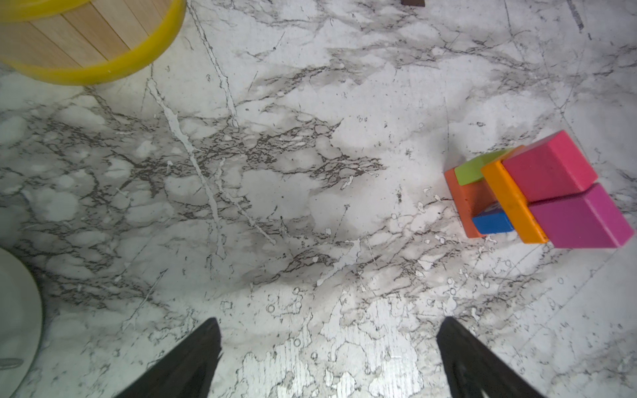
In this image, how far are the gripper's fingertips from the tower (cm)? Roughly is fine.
approximately 15 centimetres

